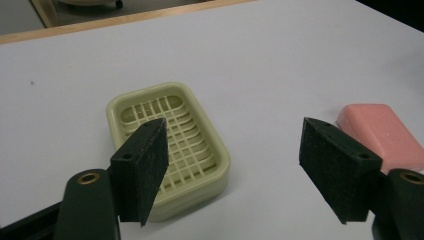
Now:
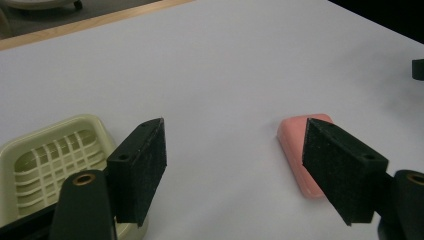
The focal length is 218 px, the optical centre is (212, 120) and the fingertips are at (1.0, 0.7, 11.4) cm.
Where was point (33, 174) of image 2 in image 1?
[134, 125]
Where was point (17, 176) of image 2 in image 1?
[124, 125]
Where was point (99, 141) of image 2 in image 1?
[187, 105]
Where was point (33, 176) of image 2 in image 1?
[134, 127]
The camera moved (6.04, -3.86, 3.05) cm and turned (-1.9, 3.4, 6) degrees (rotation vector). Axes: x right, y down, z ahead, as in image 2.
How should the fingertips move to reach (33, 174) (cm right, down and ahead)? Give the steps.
Match in image 1: (134, 125)
Lens distortion: small
Corrected for the turn = (134, 125) rotated by (1.9, -3.4, -6) degrees = (120, 127)
Parallax in x = 120 - 33 = 87 px
Pixels from centre = 120 - 212 = -92 px
Depth = (focal length * move right - pixels from centre * move ahead) / parallax = (218 * 6.04 - (-92) * 3.05) / 87 = (1316.72 - (-280.6)) / 87 = 1597.32 / 87 = 18.4 cm
Right of the camera ~ -15.3 cm
Down from the camera ~ 4.6 cm
From the fingertips = (right, down, depth) - fingertips = (-15.3, 4.6, 18.4) - (1.0, 0.7, 11.4) = (-16.3, 3.9, 7.0) cm
Between the fingers? no
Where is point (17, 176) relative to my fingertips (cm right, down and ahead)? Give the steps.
Match in image 1: (124, 125)
Lens distortion: small
Corrected for the turn = (124, 125) rotated by (1.9, -3.4, -6) degrees = (109, 128)
Parallax in x = 109 - 17 = 92 px
Pixels from centre = 109 - 212 = -103 px
Depth = (focal length * move right - pixels from centre * move ahead) / parallax = (218 * 6.04 - (-103) * 3.05) / 92 = (1316.72 - (-314.15)) / 92 = 1630.87 / 92 = 17.7 cm
Right of the camera ~ -16.0 cm
Down from the camera ~ 4.6 cm
From the fingertips = (right, down, depth) - fingertips = (-16.0, 4.6, 17.7) - (1.0, 0.7, 11.4) = (-17.0, 3.9, 6.3) cm
Between the fingers? no
